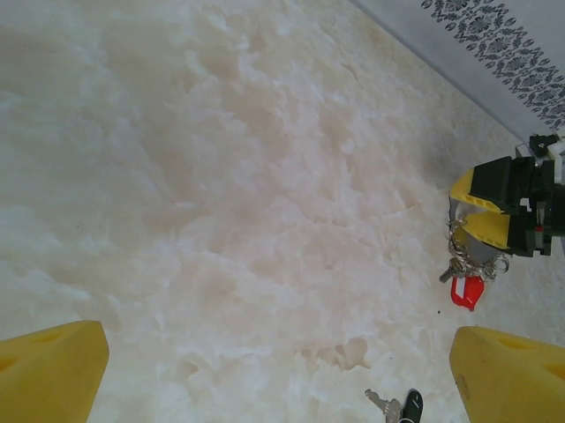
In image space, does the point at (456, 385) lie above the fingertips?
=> No.
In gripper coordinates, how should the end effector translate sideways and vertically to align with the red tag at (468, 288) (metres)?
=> Shift 0.238m to the right and 0.202m down.
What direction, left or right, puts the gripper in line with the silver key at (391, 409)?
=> Right, I think.
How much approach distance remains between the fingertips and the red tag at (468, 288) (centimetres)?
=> About 28.1cm along the axis.
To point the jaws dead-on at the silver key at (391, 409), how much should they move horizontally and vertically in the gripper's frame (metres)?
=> Go 0.102m to the right and 0.223m down.
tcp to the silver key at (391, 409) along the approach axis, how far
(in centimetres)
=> Around 13.3cm forward.
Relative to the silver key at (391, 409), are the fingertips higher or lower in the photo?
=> In the photo, the fingertips appear higher than the silver key at (391, 409).
